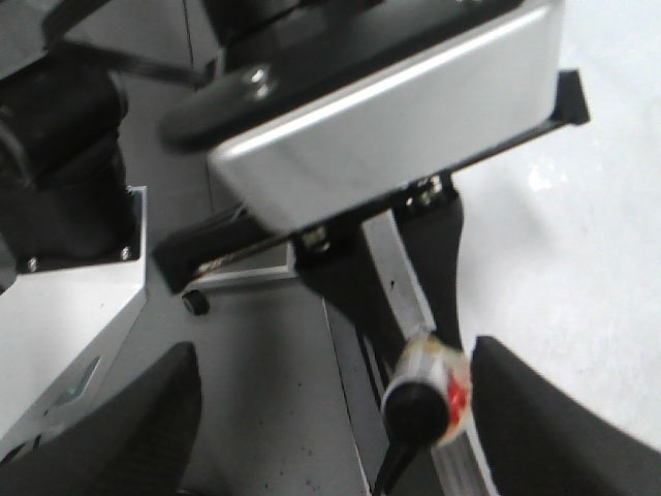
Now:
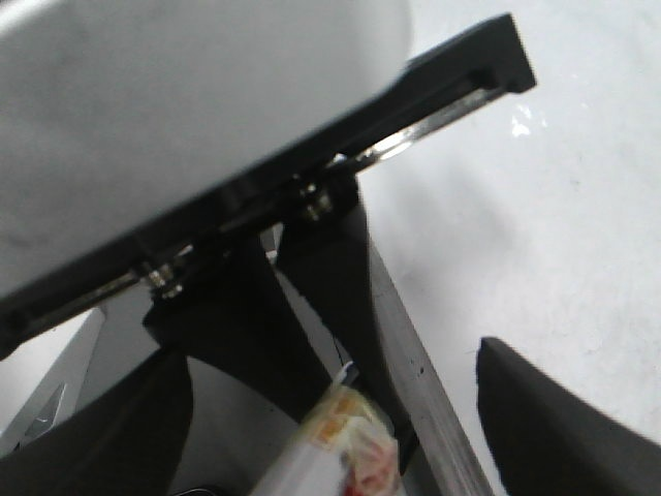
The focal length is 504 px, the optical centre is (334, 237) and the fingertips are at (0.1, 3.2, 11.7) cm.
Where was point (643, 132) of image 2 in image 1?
[644, 196]
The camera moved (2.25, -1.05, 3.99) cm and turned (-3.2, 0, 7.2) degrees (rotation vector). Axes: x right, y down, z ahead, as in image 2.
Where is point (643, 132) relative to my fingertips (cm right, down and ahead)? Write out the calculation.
Match in image 1: (644, 196)
Lens distortion: small
Corrected for the turn = (644, 196) rotated by (3.2, 0, -7.2) degrees = (637, 129)
Disparity in x = 637 - 643 = -6 px, too small to triangulate
Depth ≈ 19.2 cm
Right of the camera ≈ 11.6 cm
Down from the camera ≈ -3.9 cm
Offset = (right, down, depth) - fingertips = (11.6, -3.9, 19.2) - (0.1, 3.2, 11.7) = (11.5, -7.1, 7.5) cm
Between the fingers? no
